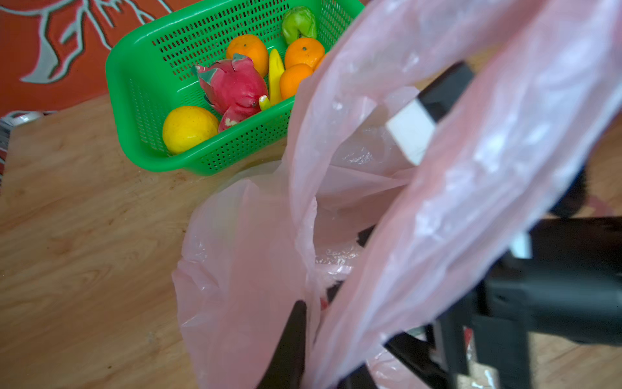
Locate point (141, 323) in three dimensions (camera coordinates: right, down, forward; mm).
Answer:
(-221, 161, 276)

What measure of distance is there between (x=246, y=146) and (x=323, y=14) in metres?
0.28

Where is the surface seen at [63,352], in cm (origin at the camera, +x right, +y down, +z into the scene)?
(-31.2, 19.0, 26.9)

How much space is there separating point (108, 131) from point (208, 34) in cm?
24.6

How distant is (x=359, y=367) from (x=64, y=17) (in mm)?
596

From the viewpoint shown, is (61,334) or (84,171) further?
(84,171)

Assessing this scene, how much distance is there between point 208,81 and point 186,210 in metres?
0.18

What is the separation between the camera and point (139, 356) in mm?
262

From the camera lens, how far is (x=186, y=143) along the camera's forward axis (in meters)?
0.30

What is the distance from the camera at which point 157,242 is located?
31.3 cm

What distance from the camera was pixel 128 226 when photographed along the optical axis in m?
0.33

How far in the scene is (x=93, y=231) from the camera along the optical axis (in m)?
0.33

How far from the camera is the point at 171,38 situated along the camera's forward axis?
367 millimetres

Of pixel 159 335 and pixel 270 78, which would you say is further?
pixel 270 78

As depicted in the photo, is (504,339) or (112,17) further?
(112,17)

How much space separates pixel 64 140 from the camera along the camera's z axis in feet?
1.30

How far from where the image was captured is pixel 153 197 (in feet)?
1.12
